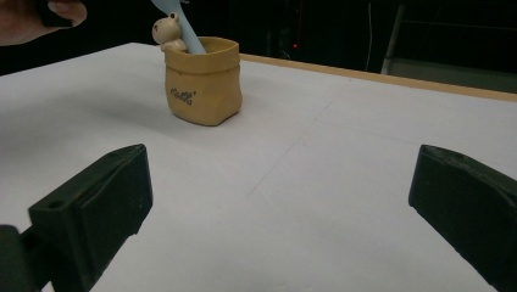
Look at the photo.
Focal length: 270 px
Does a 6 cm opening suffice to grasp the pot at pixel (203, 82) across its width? No.
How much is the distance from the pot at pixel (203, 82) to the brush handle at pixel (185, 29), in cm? 5.8
